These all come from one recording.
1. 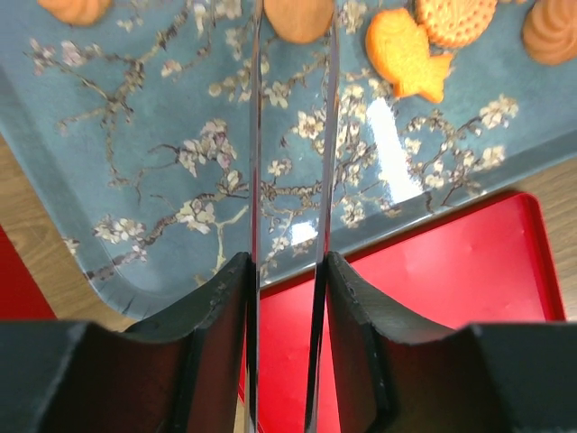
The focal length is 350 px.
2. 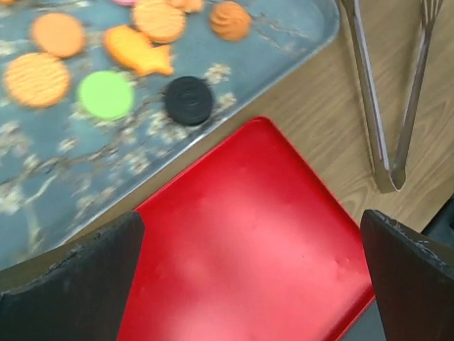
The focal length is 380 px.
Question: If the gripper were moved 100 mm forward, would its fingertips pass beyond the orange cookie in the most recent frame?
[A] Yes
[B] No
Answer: B

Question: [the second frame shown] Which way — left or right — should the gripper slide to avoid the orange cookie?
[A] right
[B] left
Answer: A

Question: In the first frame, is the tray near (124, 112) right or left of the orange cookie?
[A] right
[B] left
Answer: B

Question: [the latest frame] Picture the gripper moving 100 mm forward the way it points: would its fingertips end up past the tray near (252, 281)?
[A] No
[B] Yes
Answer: B

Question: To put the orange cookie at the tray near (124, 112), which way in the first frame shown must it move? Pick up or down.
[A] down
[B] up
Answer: A

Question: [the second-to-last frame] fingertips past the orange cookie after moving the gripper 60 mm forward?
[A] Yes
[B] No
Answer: B

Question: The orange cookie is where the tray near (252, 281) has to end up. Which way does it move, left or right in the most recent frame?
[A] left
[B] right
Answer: A

